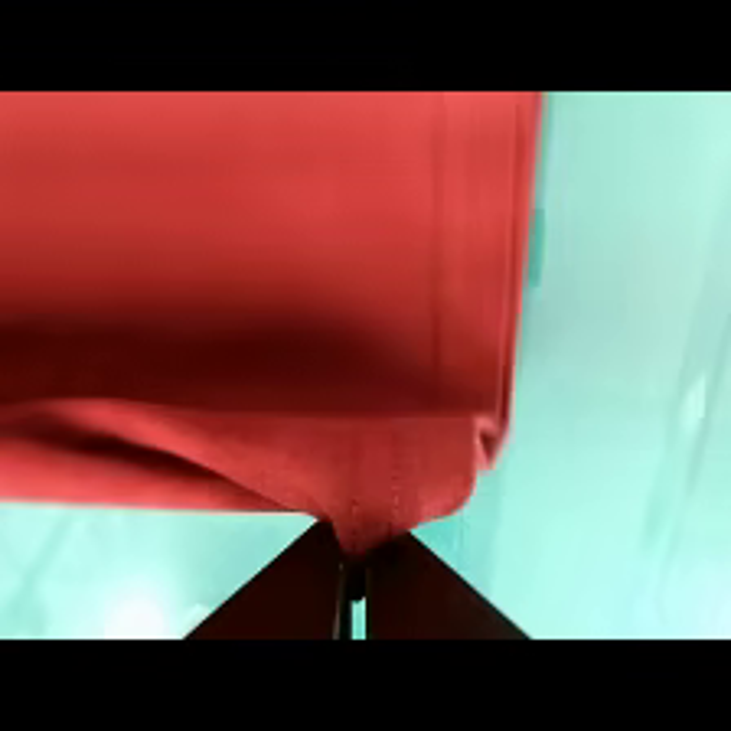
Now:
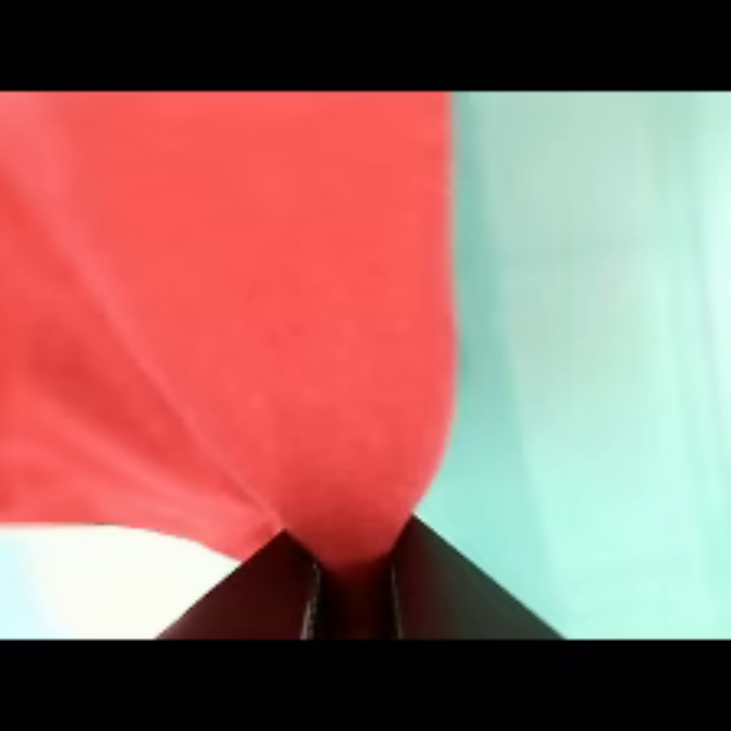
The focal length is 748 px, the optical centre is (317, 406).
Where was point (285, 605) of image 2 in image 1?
on the gripper
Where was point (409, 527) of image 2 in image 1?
on the gripper
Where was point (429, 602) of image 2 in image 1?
on the gripper
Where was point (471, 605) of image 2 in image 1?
on the gripper
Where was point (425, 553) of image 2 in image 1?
on the gripper
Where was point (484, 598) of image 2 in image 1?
on the gripper
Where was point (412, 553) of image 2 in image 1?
on the gripper
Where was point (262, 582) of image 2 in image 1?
on the gripper
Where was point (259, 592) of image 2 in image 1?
on the gripper
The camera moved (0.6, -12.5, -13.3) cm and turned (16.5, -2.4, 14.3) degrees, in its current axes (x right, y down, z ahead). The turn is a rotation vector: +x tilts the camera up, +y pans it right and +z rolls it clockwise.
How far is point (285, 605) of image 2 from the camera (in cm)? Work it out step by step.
Same point in image 1: it moves with the camera, so can't triangulate
Depth by eye ~ 11.4 cm
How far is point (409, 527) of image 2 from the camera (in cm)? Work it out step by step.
Same point in image 1: it moves with the camera, so can't triangulate
Depth by eye ~ 15.2 cm
